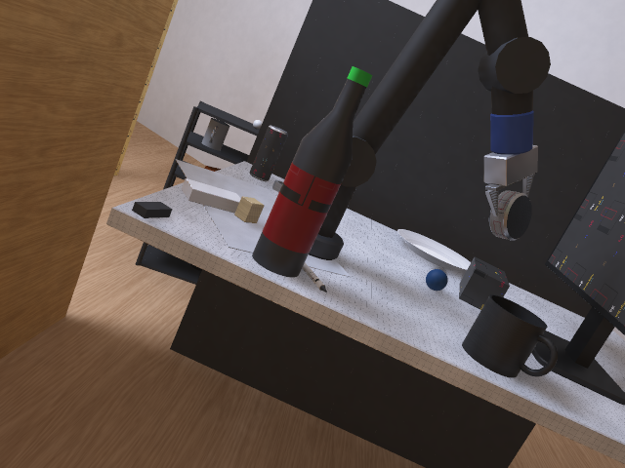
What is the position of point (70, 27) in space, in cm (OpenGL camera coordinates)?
(-47.6, 40.7, -101.9)

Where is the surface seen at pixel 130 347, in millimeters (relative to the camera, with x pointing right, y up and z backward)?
(-573, -358, -1628)

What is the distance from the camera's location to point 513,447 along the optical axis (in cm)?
165.5

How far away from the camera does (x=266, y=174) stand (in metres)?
1.29

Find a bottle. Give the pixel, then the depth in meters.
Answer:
[311, 184], 0.701 meters

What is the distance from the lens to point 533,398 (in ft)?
2.35

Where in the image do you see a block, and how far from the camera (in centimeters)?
[249, 210], 89.5 centimeters

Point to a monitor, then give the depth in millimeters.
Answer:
(594, 278), 984 millimeters

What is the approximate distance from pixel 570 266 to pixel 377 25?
0.81 m

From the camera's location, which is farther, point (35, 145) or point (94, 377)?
point (94, 377)

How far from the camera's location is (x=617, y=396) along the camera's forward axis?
856mm

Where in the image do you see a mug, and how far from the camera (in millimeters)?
(507, 338), 733 millimeters

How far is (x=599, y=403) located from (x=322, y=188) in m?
0.56

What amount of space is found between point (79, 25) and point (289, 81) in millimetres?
595

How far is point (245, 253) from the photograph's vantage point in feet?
2.50

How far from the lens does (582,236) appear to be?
3.638 feet

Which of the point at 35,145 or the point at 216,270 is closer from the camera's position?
the point at 216,270

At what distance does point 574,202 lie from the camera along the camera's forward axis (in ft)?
4.82

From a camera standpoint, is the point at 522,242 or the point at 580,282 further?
the point at 522,242

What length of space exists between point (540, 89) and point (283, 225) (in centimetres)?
103.3

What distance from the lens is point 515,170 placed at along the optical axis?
0.85 meters
